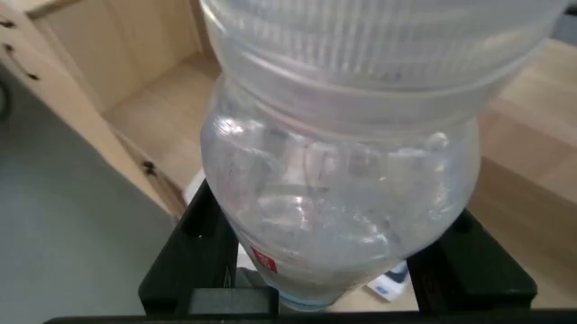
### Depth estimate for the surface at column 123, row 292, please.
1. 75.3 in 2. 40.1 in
2.

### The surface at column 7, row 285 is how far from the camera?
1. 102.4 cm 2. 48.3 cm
1.

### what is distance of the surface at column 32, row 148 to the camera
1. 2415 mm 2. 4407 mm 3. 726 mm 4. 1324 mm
4.

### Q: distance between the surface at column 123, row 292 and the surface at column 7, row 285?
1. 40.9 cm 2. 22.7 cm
1.

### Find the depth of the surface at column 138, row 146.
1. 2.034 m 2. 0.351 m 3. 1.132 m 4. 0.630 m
4.

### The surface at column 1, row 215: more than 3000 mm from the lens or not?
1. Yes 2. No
2.

